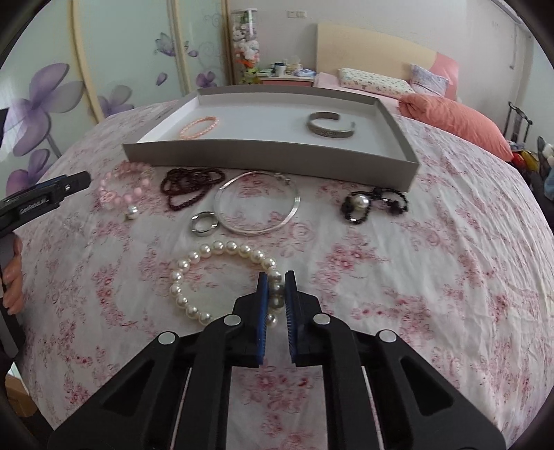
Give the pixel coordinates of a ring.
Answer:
(204, 223)

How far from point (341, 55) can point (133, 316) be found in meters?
2.193

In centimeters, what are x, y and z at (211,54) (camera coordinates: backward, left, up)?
(-136.6, 56.9, 148.5)

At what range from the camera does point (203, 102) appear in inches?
13.04

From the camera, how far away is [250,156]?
18.3 centimetres

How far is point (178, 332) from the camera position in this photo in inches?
4.20

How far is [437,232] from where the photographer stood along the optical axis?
147 mm

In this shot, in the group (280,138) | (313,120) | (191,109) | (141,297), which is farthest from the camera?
(191,109)

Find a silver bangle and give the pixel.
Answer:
[256, 204]

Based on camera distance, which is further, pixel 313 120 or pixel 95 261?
pixel 313 120

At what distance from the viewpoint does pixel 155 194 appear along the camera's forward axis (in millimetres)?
186

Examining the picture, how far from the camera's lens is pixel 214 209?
165mm

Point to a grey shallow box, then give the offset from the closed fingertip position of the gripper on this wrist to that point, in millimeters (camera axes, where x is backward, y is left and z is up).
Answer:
[262, 163], offset (-58, 13, 92)

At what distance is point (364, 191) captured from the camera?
16.5cm

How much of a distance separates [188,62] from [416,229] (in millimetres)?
1729

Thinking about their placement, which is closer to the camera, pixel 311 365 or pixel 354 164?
pixel 311 365

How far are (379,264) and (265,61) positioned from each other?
2.250 m

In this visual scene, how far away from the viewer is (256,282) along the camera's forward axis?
0.421 feet

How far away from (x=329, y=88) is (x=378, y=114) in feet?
4.500

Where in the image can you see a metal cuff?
(331, 125)

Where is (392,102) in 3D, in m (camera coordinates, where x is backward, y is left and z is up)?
(-1.181, -0.833, 0.873)

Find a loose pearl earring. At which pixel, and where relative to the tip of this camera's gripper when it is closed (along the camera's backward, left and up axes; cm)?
(131,212), offset (-3.1, 13.2, 4.8)

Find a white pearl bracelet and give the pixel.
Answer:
[222,280]
